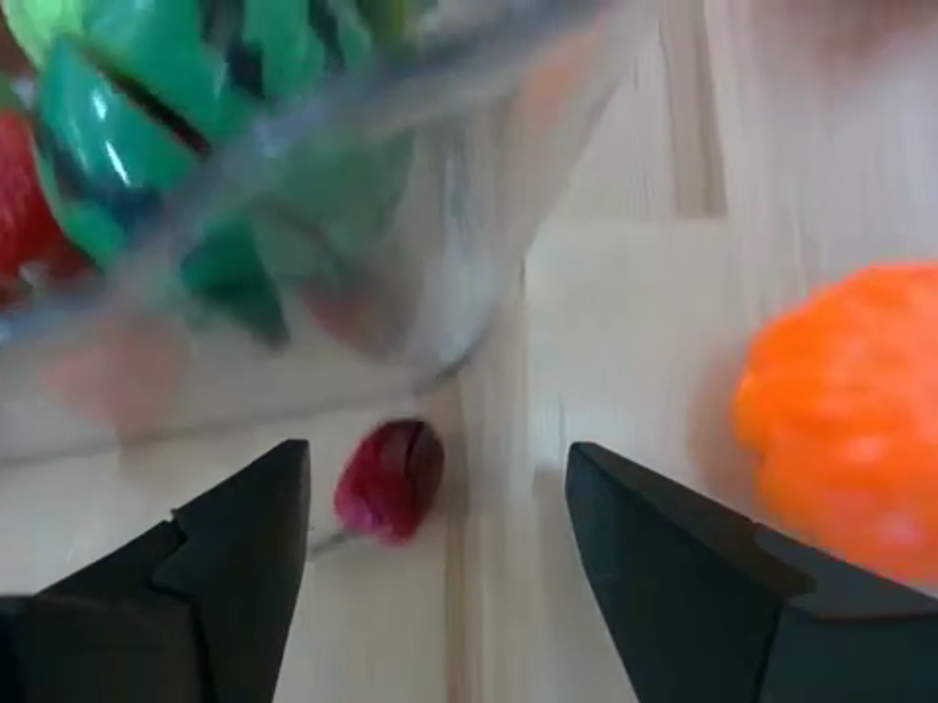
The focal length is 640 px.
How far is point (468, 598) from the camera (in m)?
0.122
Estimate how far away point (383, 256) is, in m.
0.141
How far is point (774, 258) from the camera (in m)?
0.132
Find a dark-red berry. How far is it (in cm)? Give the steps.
Position in the image: (393, 479)
Opposite edges: (368, 536), (415, 418)
Span in pixels = √((415 − 368)² + (536 − 418)²) = 127 px
Real span ≈ 2.4 cm
Depth = focal length × real span ÷ span in pixels = 640 × 2.4 ÷ 127 = 12.1 cm
